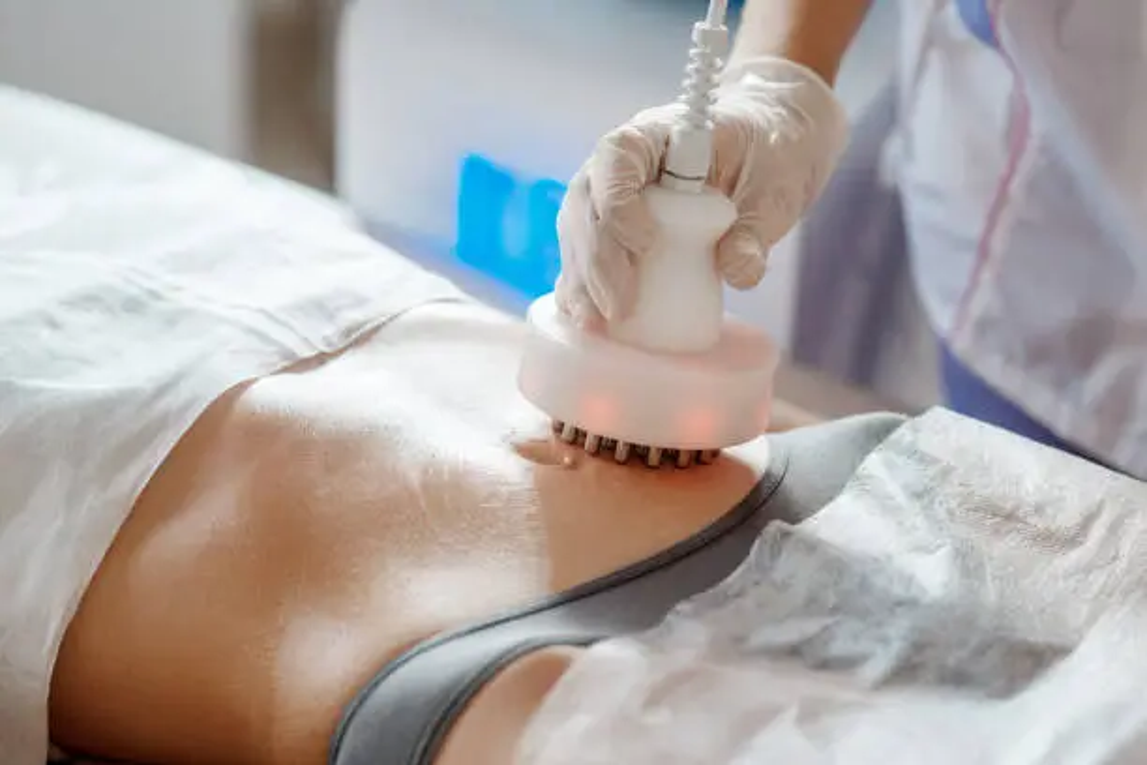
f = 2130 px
The white latex glove located at (746, 167) — depth?
=> 88.2 centimeters
Tell me how wide the white latex glove located at (746, 167) is.
=> 8.2 centimeters
Give me the longest visible dimension of the white device head located at (647, 389).
=> 9.7 centimeters
